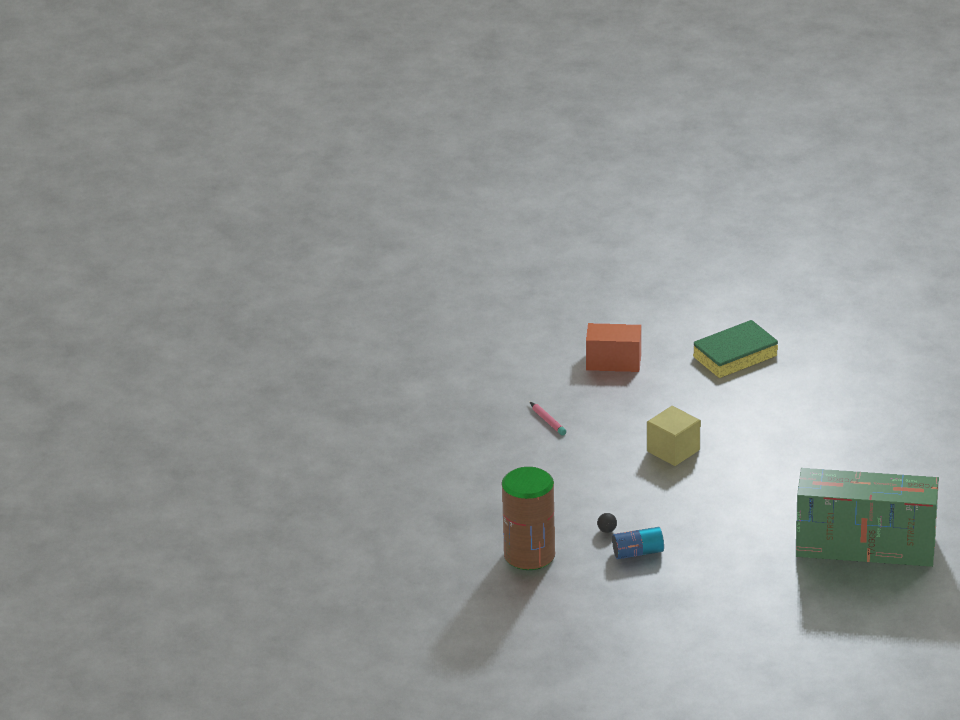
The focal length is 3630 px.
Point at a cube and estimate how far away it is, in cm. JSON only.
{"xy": [673, 435], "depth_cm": 478.4}
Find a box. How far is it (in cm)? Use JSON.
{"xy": [866, 517], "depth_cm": 459.0}
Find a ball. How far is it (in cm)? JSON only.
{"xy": [607, 522], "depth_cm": 467.9}
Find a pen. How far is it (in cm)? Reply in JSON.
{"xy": [548, 418], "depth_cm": 489.4}
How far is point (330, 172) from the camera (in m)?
5.449
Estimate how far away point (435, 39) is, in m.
5.773
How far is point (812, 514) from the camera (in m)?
4.600
